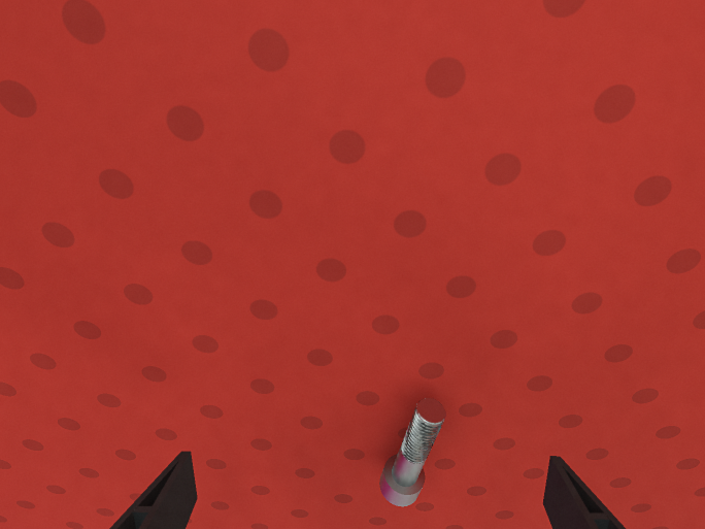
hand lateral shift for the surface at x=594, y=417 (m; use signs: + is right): 0.08
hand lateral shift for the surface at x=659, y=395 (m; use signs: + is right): 0.09
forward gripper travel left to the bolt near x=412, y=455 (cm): 2
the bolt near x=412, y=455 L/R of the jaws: right
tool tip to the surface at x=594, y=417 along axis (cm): 3
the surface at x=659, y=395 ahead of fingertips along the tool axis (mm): 25
